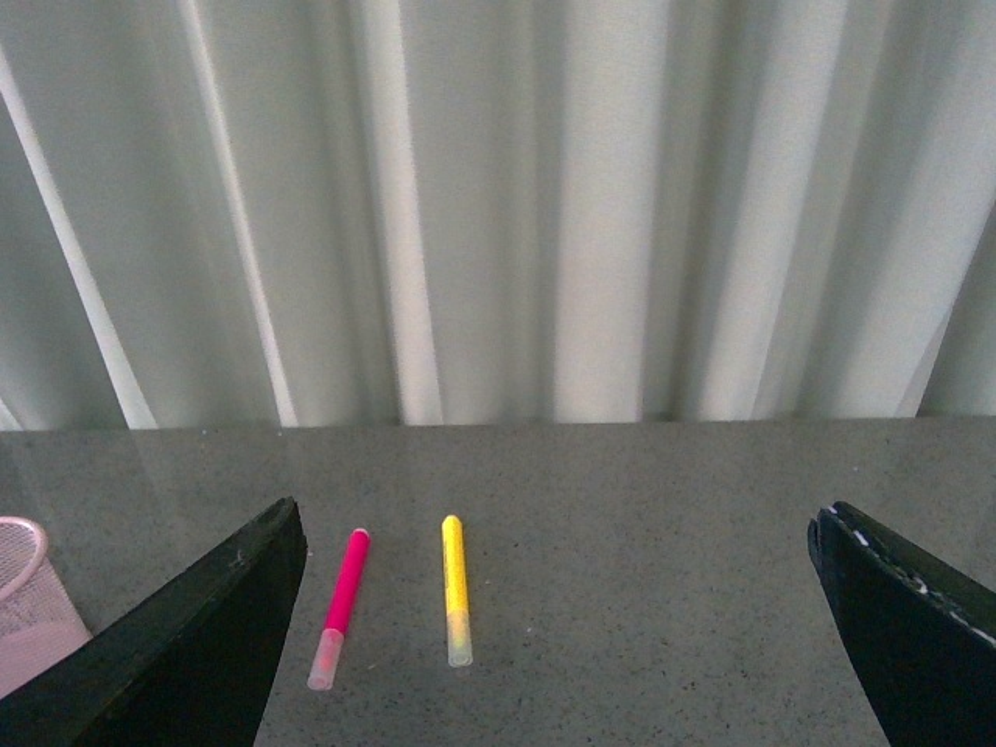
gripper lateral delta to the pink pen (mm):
120 left
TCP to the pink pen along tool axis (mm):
219
